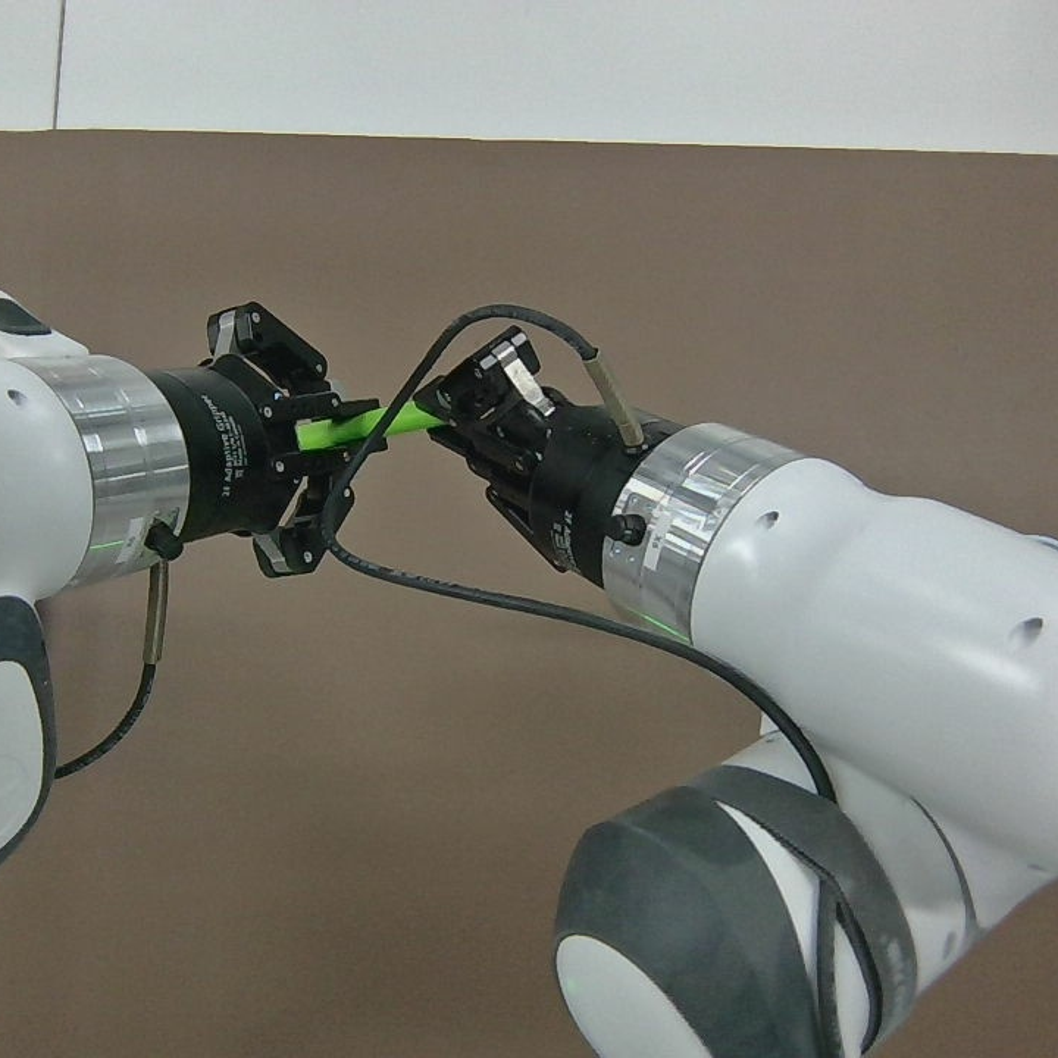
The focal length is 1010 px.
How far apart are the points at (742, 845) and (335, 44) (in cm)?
86.5
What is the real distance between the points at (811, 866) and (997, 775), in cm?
6.2
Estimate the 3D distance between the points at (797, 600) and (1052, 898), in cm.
71.8
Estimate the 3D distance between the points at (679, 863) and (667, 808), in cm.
2.7
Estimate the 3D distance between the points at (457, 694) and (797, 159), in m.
0.580
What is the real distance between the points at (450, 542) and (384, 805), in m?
0.231
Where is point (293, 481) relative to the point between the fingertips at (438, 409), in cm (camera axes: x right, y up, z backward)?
-6.8, -4.1, 5.3
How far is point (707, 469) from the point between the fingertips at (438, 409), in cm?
21.3
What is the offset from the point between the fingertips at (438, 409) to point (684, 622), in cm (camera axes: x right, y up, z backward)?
9.3, -9.7, 18.8
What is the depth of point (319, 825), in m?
0.845
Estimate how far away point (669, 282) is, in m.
0.925
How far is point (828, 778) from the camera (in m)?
0.330
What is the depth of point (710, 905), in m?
0.289
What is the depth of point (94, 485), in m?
0.351
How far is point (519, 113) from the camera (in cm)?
93.8
